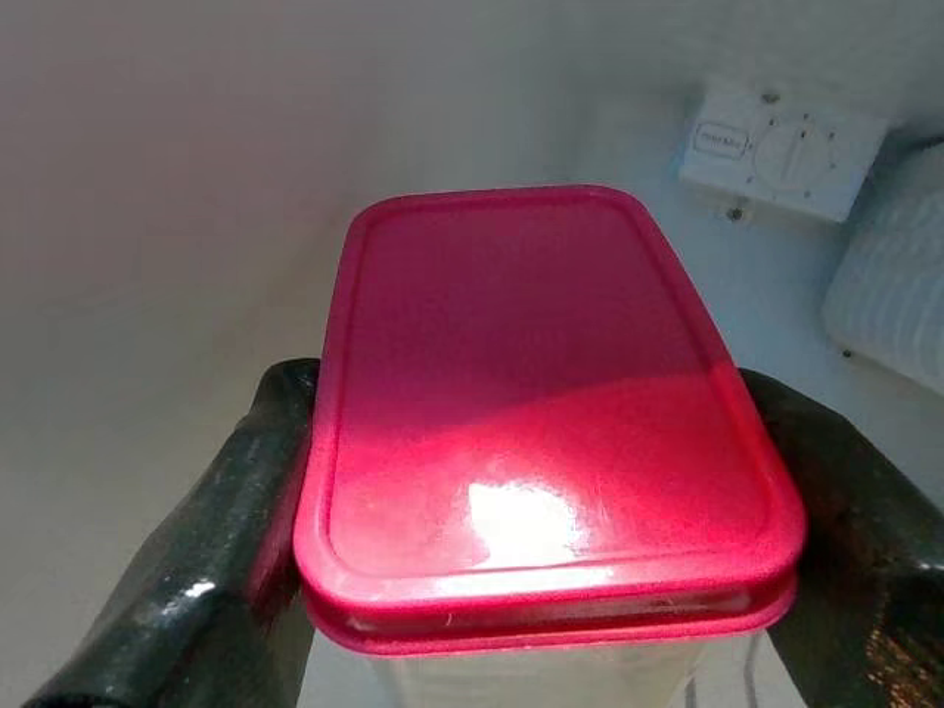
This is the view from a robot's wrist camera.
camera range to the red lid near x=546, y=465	7 centimeters
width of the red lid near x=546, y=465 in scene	5 centimeters
